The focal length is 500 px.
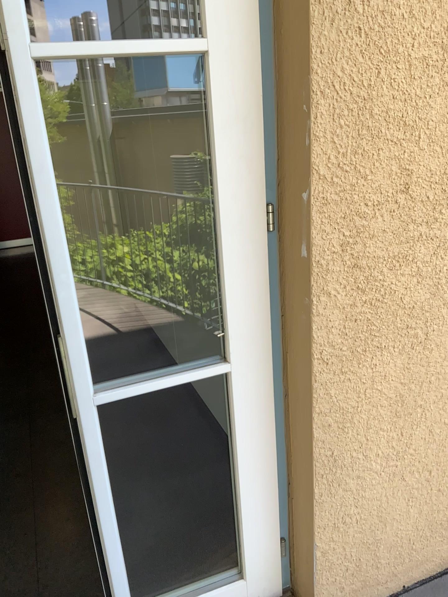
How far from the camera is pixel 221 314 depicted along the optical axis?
131cm

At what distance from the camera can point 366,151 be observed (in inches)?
44.9

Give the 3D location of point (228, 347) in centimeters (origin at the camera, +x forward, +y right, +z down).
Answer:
(134, 2, 15)

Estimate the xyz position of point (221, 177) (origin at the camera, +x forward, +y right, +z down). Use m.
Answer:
(1.18, 0.00, -0.27)

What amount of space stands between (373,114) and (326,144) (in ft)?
0.44

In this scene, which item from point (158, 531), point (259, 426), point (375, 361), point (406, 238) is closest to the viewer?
point (406, 238)

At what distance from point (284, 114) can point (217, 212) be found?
276mm

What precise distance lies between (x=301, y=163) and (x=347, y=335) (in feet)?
1.51

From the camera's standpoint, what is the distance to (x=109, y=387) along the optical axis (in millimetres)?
1301

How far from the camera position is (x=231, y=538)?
1892mm

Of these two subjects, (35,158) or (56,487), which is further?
(56,487)

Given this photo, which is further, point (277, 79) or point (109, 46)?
point (277, 79)

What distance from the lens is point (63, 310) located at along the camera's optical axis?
3.80 feet

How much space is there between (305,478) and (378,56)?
1114mm

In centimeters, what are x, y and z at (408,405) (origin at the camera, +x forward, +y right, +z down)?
(145, 54, 33)

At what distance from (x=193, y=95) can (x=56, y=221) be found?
117cm

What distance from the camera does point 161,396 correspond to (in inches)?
116

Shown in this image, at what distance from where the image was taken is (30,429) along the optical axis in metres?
2.79

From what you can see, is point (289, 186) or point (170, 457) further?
point (170, 457)

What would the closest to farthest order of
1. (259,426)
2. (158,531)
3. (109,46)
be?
(109,46) < (259,426) < (158,531)

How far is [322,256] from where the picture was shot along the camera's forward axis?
1.17 m

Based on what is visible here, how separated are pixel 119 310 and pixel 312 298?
3396 mm

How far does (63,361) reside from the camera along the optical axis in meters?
1.21
